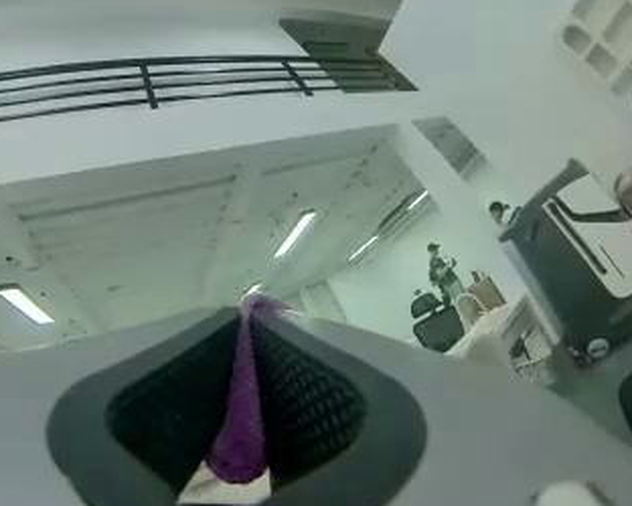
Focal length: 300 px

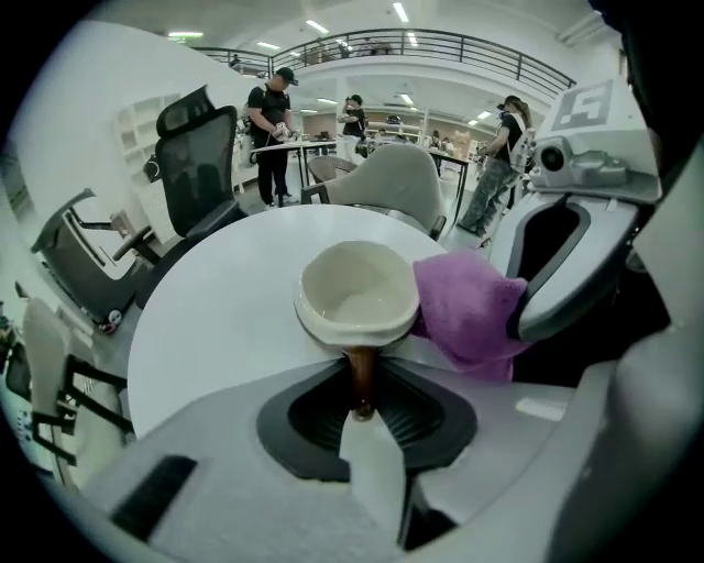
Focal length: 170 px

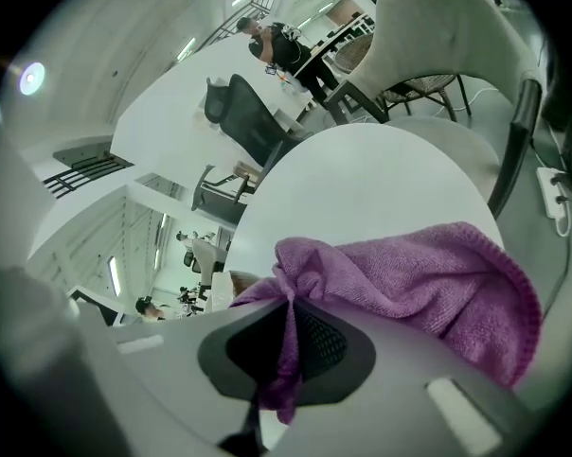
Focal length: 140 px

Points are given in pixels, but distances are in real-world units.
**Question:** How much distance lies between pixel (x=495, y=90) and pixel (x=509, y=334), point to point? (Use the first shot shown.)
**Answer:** Approximately 2.27 m.

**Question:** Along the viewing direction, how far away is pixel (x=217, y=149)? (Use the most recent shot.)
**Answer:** Close to 2.57 m.

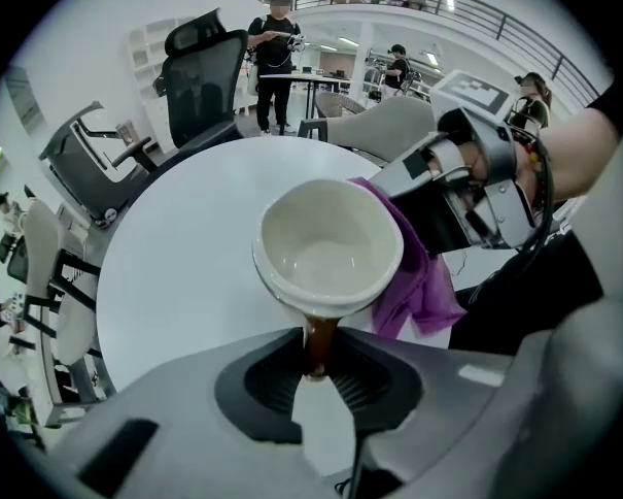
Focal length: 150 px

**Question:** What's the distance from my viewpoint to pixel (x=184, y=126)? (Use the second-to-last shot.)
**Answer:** Roughly 2.13 m.

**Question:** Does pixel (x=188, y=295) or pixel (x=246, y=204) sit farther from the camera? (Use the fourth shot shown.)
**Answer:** Pixel (x=246, y=204), I'd say.

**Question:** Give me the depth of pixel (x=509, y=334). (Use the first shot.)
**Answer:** Roughly 2.24 m from the viewpoint.

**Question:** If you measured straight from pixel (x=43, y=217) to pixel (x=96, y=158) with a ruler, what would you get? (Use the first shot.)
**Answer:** Best guess: 0.94 m.

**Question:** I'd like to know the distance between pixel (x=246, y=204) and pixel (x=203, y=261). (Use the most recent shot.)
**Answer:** Estimated: 0.11 m.

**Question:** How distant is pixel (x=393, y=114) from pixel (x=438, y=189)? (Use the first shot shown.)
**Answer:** 0.87 m

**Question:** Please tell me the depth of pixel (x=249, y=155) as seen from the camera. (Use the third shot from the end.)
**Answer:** Roughly 1.52 m from the viewpoint.

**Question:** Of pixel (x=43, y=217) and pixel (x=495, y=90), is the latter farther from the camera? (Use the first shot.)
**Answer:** yes

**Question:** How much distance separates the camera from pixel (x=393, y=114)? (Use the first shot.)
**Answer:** Somewhere near 2.92 m.

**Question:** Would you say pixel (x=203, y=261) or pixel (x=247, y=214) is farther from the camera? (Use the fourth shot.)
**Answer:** pixel (x=247, y=214)

